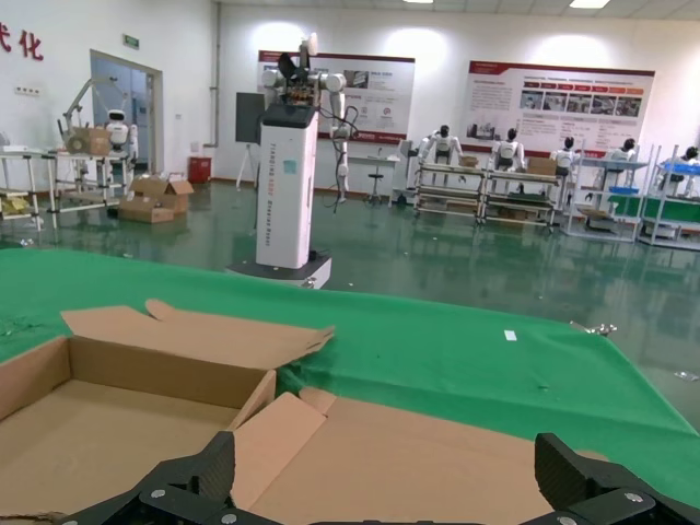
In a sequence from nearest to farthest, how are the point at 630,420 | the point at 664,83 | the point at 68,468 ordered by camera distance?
1. the point at 68,468
2. the point at 630,420
3. the point at 664,83

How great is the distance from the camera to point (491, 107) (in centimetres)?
643.5

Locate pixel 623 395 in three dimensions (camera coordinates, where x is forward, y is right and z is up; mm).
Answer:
(543, 348, -167)

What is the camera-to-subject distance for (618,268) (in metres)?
4.479

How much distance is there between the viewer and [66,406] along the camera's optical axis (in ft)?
1.413

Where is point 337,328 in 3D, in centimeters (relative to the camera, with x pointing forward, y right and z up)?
(67.0, -2.3, -9.9)

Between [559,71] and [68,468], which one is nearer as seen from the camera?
[68,468]

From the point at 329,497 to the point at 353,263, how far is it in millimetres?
3542

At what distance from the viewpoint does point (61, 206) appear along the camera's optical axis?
481.9 centimetres

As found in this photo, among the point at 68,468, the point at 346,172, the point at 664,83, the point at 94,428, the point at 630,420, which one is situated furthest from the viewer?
the point at 664,83

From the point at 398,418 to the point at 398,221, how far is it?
5392 millimetres

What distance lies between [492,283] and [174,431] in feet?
11.604

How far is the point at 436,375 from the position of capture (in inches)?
21.80

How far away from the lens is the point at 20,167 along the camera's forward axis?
14.393 feet

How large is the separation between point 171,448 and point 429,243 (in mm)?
4553

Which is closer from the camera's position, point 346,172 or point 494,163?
point 346,172

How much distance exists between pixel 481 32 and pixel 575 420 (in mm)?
6997

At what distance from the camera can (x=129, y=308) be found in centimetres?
63.1

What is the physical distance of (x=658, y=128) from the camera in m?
6.147

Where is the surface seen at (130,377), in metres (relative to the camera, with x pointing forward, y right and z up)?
(0.467, -0.243, -0.124)

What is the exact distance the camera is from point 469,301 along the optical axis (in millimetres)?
3230

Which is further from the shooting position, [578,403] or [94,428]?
[578,403]

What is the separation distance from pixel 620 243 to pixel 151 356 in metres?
6.473
